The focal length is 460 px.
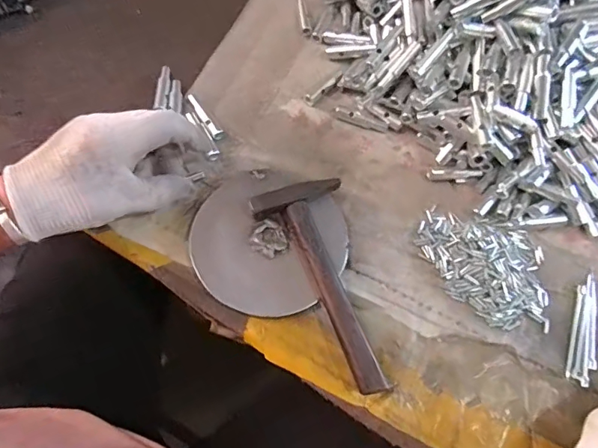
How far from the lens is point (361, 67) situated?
425mm

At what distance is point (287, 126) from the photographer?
16.72 inches

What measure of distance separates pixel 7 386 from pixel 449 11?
576mm

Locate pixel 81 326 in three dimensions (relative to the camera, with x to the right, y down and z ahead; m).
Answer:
(-0.241, 0.113, 0.505)

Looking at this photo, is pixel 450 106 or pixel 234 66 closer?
pixel 450 106

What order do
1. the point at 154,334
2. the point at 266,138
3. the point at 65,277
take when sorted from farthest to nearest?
the point at 154,334, the point at 65,277, the point at 266,138

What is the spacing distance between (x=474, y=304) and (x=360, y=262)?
10.0cm

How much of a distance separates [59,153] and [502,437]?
0.380 meters

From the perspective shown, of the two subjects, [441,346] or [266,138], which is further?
[266,138]

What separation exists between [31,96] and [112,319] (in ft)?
0.817

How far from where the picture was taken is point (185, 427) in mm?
547

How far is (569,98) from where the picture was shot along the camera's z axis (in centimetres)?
38.3

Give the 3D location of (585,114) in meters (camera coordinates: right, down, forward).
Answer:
(0.243, -0.093, 0.387)

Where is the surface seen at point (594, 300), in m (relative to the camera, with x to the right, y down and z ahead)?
(0.244, 0.063, 0.377)

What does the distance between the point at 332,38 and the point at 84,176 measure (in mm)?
285

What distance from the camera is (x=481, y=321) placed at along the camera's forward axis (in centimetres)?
36.9

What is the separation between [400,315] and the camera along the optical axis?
368 mm

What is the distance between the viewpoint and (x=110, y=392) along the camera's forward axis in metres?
0.529

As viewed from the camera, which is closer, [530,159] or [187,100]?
[530,159]

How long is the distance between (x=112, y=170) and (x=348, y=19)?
0.974 feet

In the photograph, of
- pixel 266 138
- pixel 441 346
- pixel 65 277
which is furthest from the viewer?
pixel 65 277

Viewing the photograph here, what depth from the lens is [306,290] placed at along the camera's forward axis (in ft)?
1.181

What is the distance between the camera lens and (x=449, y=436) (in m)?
0.334
